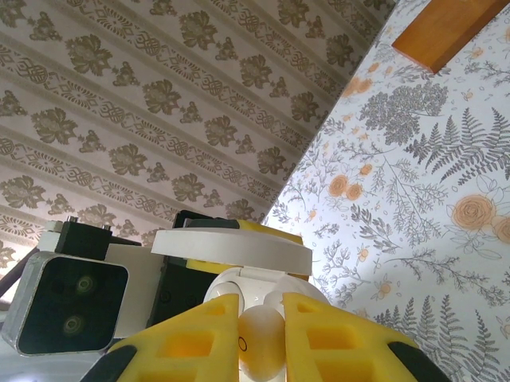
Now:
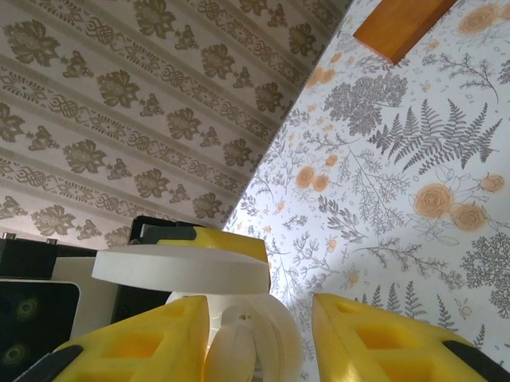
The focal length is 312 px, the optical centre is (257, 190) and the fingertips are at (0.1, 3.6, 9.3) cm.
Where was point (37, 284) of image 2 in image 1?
[94, 263]
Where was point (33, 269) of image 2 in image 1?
[90, 250]
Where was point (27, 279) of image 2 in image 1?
[86, 258]
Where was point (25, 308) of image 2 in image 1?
[83, 284]
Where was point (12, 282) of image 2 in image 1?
[73, 259]
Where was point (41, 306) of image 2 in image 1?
[95, 284]
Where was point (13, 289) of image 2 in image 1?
[73, 266]
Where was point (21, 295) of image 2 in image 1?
[80, 272]
